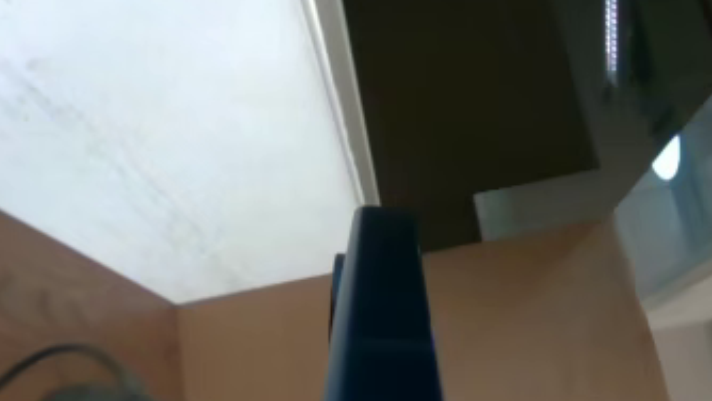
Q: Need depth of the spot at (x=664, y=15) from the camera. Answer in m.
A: Approx. 0.718 m
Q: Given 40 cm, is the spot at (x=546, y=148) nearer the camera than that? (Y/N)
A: N
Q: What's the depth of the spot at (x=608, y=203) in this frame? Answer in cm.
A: Approx. 115.4 cm
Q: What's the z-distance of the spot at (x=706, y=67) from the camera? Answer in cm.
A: Approx. 84.0 cm
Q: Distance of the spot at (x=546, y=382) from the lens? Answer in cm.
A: Approx. 106.8 cm
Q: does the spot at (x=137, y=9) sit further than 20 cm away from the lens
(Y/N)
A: Y
